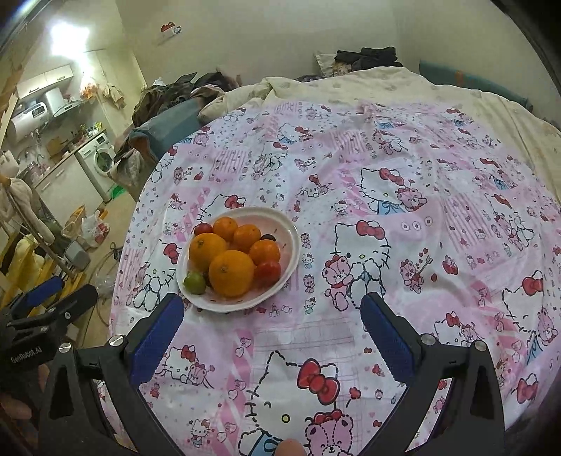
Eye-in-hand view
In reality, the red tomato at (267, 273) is 3.4 centimeters wide.
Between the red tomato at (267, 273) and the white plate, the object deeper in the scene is the white plate.
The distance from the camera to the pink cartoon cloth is 31.0 centimeters.
